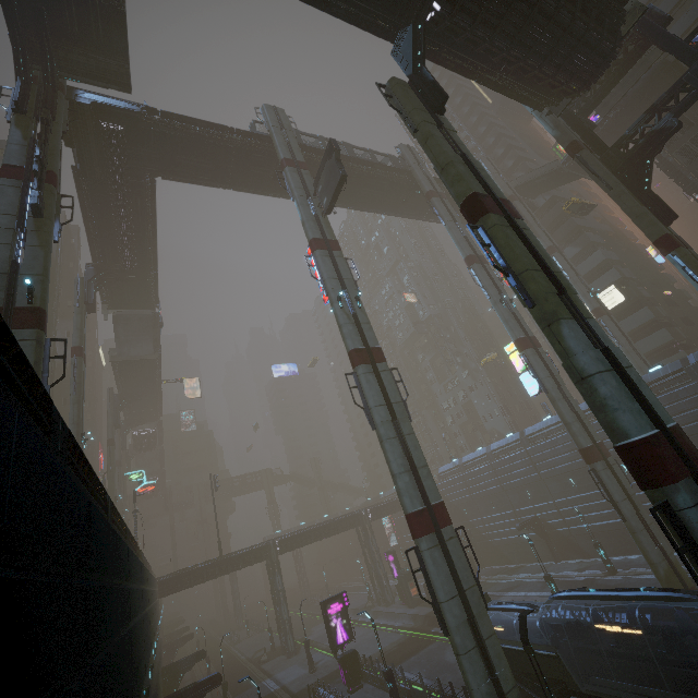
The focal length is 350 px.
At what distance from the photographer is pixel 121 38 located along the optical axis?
22078 mm

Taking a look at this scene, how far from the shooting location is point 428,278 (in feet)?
245

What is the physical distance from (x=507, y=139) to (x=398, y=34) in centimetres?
4863

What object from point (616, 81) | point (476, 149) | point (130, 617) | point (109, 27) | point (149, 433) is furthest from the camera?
point (149, 433)

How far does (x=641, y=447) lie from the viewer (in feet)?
27.6

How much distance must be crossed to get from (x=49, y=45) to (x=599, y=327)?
31974 mm

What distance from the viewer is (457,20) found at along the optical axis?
50.5ft

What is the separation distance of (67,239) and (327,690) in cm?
7873

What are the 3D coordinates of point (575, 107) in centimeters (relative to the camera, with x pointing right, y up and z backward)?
(1716, 1832, -2647)

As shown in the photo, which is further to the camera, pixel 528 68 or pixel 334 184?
pixel 334 184

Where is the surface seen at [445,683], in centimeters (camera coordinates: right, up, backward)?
(691, -2392, -2497)

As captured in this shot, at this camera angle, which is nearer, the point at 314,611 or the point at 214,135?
the point at 214,135

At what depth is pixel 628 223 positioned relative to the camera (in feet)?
233

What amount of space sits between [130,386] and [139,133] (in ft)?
123

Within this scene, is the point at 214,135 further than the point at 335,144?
Yes

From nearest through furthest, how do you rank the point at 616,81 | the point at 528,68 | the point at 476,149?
the point at 528,68, the point at 616,81, the point at 476,149

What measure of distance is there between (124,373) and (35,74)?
36.0 metres

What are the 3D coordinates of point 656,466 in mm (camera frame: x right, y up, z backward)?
(7202, -2750, -8188)

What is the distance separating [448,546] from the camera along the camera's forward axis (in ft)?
53.0

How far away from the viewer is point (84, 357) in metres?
31.6

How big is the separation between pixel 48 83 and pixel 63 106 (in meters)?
1.36

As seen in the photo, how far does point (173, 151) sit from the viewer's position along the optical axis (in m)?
28.8

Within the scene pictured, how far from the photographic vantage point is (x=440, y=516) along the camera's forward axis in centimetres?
1675
